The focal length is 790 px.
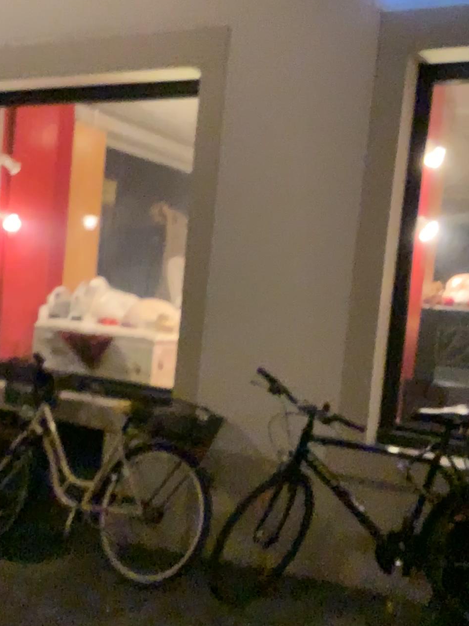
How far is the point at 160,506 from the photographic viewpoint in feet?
14.4

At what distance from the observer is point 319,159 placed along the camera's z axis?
4064 mm

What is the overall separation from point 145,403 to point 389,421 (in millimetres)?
1430

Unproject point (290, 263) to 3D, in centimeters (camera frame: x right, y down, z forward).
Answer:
(29, -26, 412)

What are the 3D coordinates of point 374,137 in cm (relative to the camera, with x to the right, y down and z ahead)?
(69, -86, 392)

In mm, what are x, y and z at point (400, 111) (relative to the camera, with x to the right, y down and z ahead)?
(796, -963, 3840)

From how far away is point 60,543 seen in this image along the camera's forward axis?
4610mm

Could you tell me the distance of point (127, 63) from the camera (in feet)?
15.3

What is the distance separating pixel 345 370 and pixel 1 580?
205 centimetres

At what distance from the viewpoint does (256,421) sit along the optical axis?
4152 millimetres

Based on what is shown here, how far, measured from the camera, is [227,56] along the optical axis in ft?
14.3

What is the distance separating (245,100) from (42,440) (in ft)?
7.27

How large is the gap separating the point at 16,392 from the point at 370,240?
89.7 inches

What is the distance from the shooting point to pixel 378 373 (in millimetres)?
3807

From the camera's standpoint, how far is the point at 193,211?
14.3ft

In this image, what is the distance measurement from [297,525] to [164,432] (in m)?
0.84

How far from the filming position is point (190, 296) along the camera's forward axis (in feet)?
14.4
